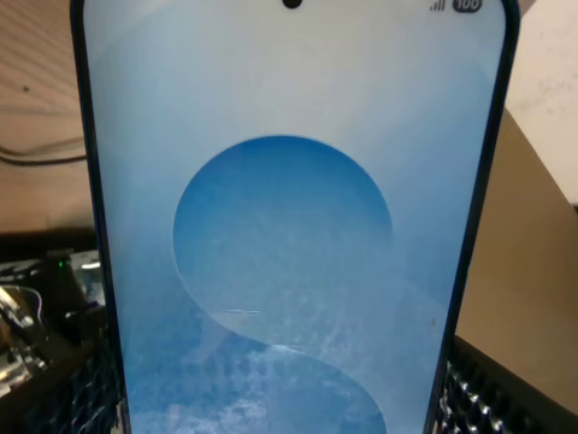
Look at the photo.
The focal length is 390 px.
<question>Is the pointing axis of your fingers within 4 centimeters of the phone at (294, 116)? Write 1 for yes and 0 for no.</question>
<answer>0</answer>
